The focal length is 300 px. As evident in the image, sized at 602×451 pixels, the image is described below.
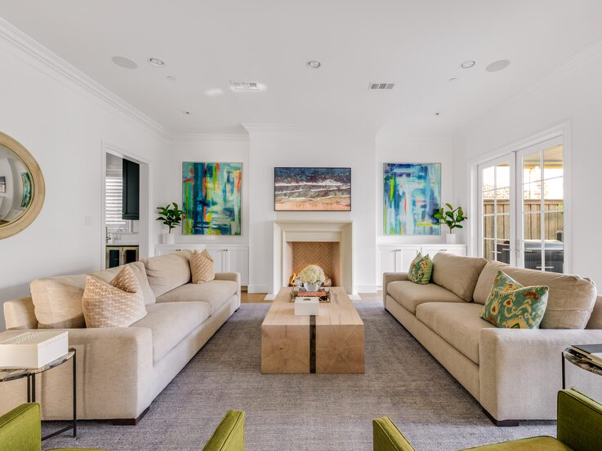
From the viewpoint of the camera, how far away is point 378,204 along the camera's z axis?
19.1ft

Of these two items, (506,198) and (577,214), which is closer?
(577,214)

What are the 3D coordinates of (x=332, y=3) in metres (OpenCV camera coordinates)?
(0.25, -1.69, 2.31)

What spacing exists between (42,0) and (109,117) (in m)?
1.99

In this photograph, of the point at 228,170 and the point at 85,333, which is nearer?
the point at 85,333

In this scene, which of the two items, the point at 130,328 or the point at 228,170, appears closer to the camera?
the point at 130,328

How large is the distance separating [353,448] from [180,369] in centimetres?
142

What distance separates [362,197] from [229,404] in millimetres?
3934

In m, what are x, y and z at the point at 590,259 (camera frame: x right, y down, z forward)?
(2.88, 0.34, 2.92)

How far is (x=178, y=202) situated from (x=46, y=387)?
14.5 ft

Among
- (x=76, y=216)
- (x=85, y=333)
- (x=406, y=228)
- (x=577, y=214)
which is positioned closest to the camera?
(x=85, y=333)

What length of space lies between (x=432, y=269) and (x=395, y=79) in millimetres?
2327

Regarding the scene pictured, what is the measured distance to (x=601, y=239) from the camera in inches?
110

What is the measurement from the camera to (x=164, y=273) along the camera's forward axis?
342 centimetres

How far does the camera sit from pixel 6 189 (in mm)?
2820

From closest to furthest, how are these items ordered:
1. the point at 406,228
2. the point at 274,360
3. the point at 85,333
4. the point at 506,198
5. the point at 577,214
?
the point at 85,333, the point at 274,360, the point at 577,214, the point at 506,198, the point at 406,228

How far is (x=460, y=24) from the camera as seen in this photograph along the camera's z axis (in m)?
2.50

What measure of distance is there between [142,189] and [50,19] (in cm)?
305

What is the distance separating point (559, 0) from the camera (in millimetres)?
2210

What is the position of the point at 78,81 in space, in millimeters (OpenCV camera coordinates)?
(-2514, -1641, 3564)

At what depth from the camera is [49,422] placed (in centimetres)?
184

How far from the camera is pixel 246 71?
340cm

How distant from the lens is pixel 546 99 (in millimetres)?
3462
